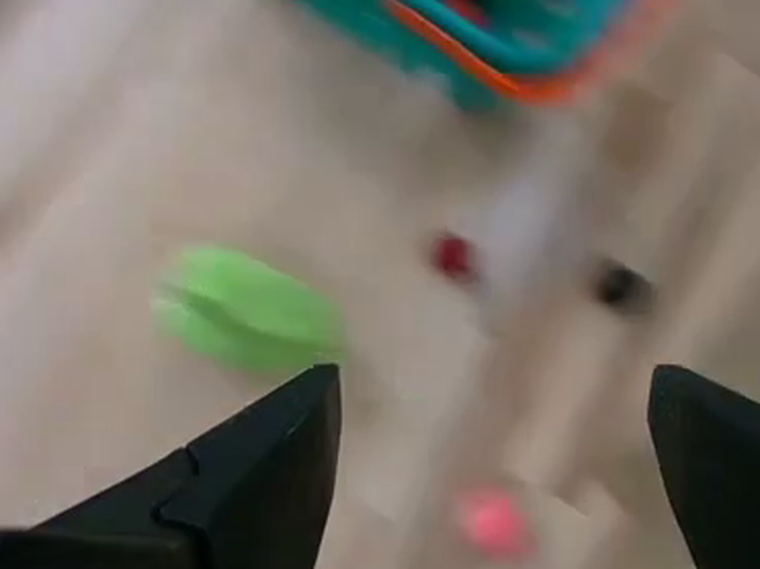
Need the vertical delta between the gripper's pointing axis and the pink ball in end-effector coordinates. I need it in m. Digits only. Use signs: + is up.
-0.173
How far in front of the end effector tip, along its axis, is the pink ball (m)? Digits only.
0.171
